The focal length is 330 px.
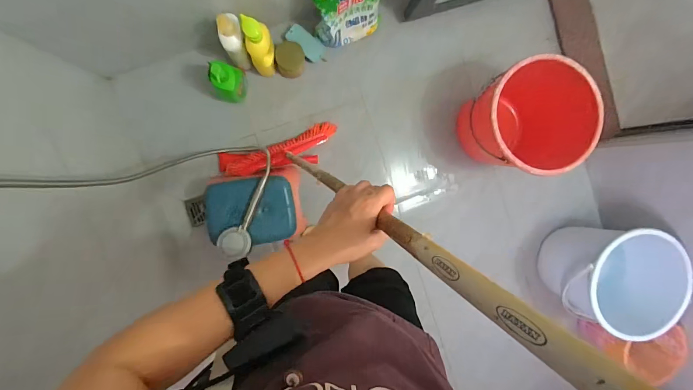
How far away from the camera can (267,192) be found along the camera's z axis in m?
1.005

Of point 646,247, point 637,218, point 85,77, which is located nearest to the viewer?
point 85,77

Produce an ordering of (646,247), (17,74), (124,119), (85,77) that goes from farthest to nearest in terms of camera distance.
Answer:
(646,247) > (124,119) > (85,77) > (17,74)

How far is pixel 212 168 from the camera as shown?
47.96 inches

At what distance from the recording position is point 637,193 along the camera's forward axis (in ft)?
4.336

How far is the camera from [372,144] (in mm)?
1249

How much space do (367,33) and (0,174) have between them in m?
1.024

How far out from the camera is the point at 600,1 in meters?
1.370

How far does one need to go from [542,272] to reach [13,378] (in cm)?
160.2

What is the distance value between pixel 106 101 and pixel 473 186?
129.4 cm

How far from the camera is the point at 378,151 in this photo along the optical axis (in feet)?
4.134

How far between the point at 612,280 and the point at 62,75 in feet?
6.402

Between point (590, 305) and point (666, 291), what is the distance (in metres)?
0.347

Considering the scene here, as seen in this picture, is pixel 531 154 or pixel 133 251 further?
pixel 531 154

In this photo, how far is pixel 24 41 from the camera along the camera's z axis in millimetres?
734

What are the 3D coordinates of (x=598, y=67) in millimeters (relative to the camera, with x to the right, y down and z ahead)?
(986, -500, 1303)

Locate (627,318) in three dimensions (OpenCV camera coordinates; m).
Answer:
(1.121, 0.495, 1.331)

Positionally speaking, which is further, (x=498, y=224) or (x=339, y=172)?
(x=498, y=224)

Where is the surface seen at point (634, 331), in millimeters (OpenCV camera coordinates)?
(1138, 538, 1316)

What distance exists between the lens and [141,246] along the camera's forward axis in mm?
979

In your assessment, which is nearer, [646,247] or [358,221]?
[358,221]

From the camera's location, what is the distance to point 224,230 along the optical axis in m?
0.976

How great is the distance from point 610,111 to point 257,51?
135.4 centimetres
